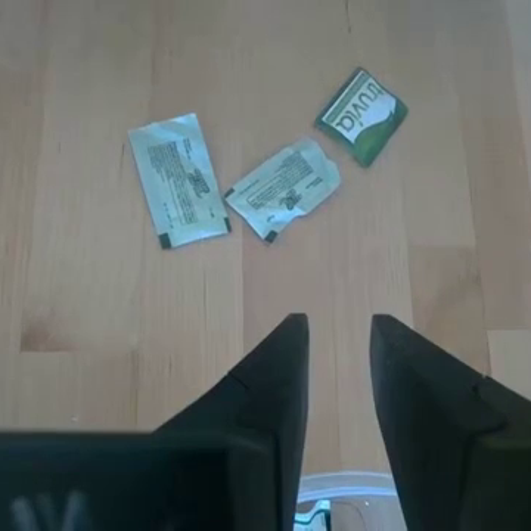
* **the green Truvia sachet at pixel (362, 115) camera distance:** 10.8 inches.
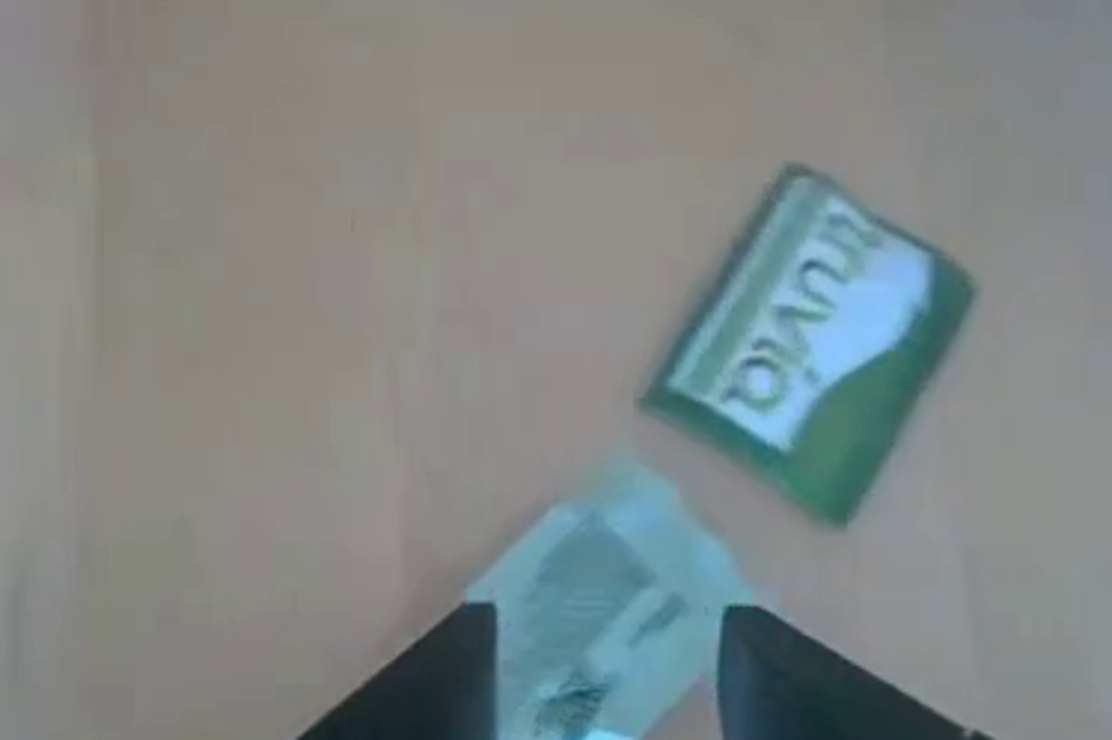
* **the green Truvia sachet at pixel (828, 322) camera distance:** 6.4 inches.
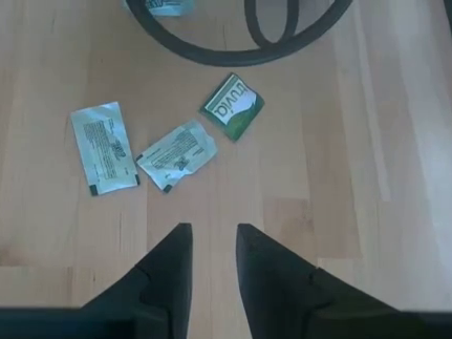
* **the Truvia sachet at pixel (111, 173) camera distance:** 9.2 inches.
